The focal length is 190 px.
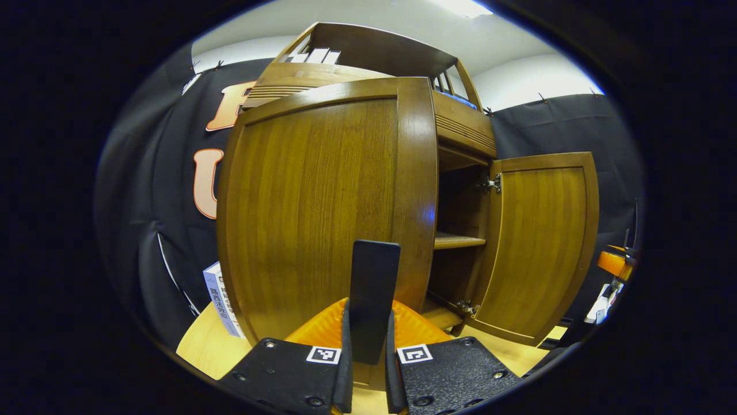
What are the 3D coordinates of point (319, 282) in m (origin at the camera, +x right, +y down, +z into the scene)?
(-0.046, 0.078, 0.160)

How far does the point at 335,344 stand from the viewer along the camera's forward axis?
0.226 ft

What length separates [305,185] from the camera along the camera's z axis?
166 mm

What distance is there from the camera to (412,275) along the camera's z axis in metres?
0.136

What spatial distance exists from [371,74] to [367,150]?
269 millimetres

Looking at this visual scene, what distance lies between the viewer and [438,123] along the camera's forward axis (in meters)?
0.304

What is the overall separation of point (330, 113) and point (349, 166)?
0.075m

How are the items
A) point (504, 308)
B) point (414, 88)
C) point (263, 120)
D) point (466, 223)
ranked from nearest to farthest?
point (414, 88), point (263, 120), point (504, 308), point (466, 223)

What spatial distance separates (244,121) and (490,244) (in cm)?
55.1

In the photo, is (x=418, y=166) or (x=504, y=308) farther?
(x=504, y=308)

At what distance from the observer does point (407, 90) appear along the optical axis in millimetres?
143

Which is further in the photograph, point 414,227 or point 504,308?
point 504,308

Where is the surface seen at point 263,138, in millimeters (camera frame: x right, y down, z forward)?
(-127, -100, 184)

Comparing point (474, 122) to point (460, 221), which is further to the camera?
point (460, 221)

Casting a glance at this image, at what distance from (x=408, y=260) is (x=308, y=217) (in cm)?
9.8

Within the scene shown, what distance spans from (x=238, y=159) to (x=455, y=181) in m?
0.528

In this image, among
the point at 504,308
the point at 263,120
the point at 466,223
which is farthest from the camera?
the point at 466,223

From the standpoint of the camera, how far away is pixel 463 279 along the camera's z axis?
0.434 m

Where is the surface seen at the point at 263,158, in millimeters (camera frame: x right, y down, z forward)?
(-121, -69, 183)

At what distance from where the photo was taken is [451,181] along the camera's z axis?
1.685 feet

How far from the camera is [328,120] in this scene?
165 millimetres

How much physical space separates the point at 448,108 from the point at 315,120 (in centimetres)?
31.0

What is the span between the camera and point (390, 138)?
151 millimetres
